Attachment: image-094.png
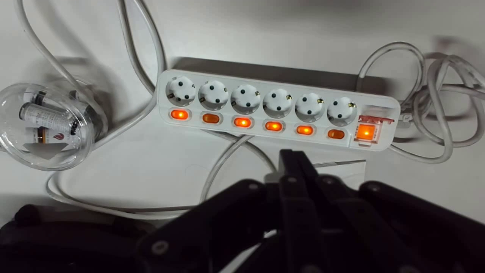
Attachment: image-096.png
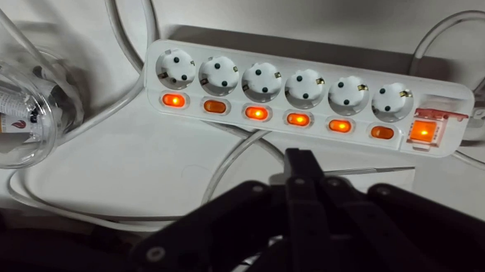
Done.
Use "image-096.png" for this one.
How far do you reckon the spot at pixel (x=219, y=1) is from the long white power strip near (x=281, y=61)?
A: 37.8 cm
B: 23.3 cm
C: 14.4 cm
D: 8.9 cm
D
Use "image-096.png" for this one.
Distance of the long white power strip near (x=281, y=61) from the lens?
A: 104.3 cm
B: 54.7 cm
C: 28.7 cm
C
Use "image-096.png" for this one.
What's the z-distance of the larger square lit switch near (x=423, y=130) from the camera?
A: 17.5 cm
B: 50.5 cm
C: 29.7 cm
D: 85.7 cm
C
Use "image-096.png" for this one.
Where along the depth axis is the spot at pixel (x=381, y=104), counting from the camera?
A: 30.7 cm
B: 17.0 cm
A
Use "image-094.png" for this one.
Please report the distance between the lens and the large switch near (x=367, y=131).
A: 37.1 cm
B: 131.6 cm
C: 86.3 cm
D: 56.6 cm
A
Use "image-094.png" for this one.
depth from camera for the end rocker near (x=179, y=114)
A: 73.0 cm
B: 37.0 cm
B
